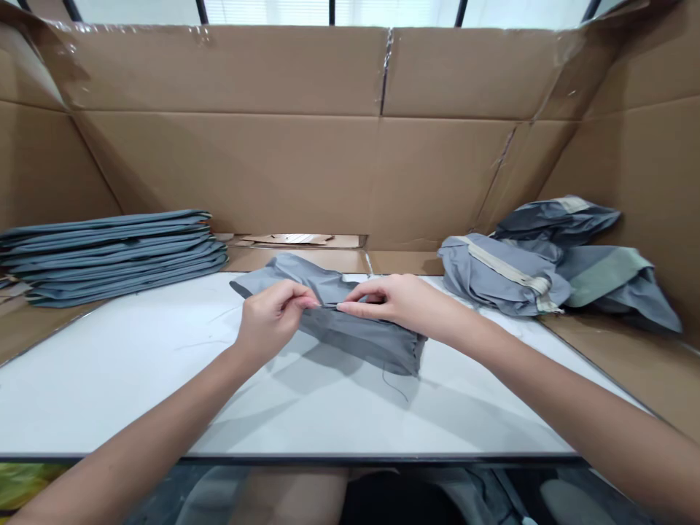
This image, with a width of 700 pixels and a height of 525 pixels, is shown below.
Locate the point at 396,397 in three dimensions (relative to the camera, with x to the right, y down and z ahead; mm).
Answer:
(54, 213, 276)

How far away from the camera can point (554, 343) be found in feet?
1.22

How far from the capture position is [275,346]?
0.22 m

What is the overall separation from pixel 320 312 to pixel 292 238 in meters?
0.60

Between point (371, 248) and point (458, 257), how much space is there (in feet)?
0.86

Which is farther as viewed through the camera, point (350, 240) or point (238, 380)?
point (350, 240)

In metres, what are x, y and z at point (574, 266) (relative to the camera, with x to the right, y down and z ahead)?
(0.433, 0.010, 0.461)

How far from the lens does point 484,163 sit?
0.57 meters

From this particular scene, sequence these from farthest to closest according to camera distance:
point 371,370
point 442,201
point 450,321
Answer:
1. point 442,201
2. point 371,370
3. point 450,321

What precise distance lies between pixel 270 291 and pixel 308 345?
0.18 meters

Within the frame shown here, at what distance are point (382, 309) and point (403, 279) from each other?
0.04 m

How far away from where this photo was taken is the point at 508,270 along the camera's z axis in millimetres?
493

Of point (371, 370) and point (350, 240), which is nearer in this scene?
point (371, 370)

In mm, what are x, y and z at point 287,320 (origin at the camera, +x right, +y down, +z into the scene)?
(-62, 76, 222)

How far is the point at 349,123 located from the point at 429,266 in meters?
0.50

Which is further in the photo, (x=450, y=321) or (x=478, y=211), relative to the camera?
(x=478, y=211)

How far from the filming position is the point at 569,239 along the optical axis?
0.51 m

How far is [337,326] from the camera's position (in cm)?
25.2

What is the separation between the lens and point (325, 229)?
692mm

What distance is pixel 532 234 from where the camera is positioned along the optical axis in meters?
0.59

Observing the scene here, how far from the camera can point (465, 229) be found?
27.27 inches

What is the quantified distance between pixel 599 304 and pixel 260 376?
56.9 centimetres

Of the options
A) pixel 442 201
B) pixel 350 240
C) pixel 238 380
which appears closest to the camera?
pixel 238 380
